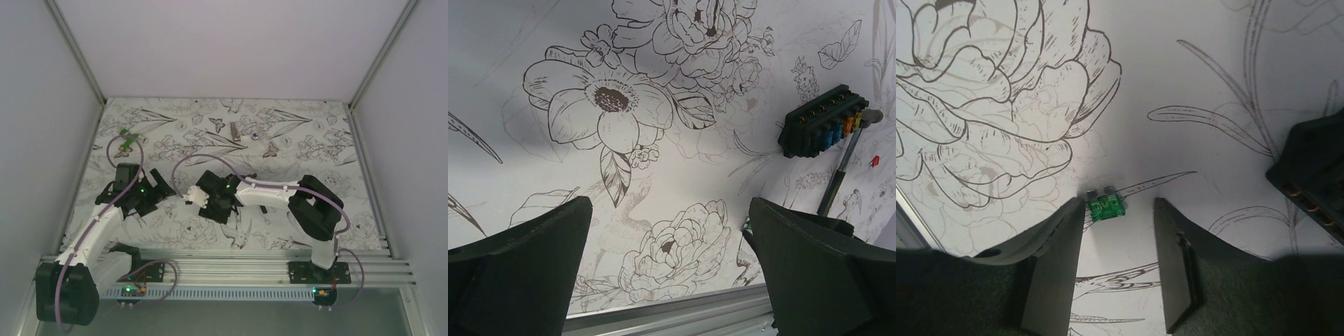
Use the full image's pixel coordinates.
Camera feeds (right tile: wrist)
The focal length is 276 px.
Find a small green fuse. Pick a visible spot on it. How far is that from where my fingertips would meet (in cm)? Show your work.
Where the fingertips would meet: pixel (1111, 203), depth ≈ 14.9 cm
Small green fuse: pixel (1106, 207), depth ≈ 14.9 cm
Ahead = object depth - fingertip depth = 14.9 - 14.9 = 0.0 cm
Right of the fingertips ≈ -0.3 cm
Down from the fingertips ≈ 0.3 cm
Distance = sqrt(ahead^2 + right^2 + down^2) = sqrt(0.0^2 + (-0.3)^2 + 0.3^2) = 0.4 cm
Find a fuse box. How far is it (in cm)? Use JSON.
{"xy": [1314, 174], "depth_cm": 12.0}
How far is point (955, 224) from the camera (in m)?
0.160
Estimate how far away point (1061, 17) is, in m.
0.108
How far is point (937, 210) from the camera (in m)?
0.155
